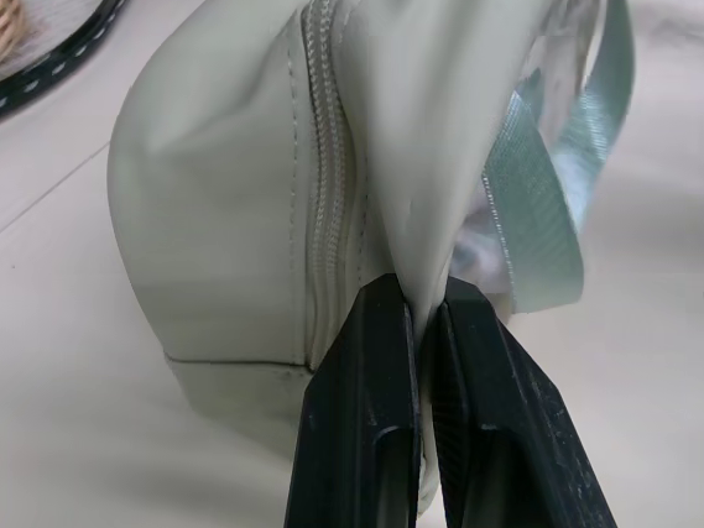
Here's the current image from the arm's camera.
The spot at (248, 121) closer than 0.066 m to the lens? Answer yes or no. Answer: No.
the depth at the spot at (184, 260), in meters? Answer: That's 0.116 m.
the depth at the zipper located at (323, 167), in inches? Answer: Somewhere near 3.7 in.
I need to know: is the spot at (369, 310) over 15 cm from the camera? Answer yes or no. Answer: No.
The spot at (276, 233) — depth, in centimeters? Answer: It's roughly 10.7 cm from the lens.
